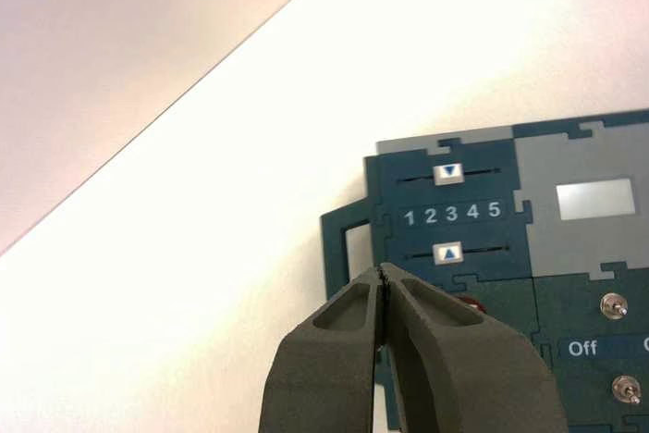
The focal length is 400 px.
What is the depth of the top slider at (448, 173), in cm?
28.0
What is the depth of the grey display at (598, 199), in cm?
26.8
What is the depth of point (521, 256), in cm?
27.8
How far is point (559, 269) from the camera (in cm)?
27.4
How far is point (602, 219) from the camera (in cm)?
27.4
